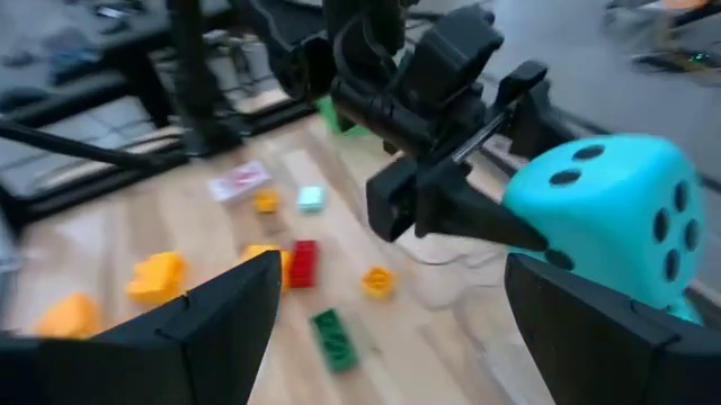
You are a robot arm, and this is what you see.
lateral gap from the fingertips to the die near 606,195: 4 in right
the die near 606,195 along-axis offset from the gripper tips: 3 in
